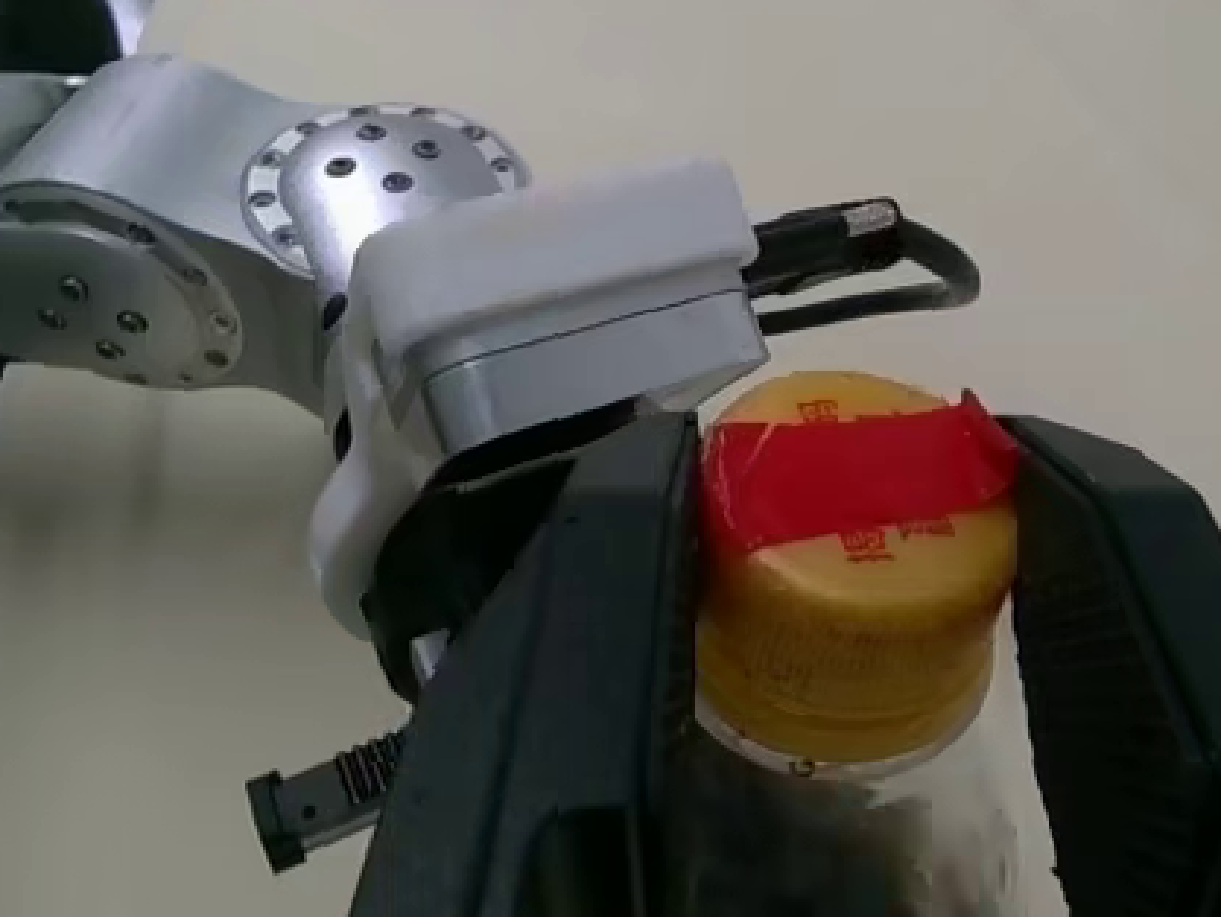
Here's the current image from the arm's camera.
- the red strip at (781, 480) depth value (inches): 4
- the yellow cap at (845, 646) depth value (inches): 3
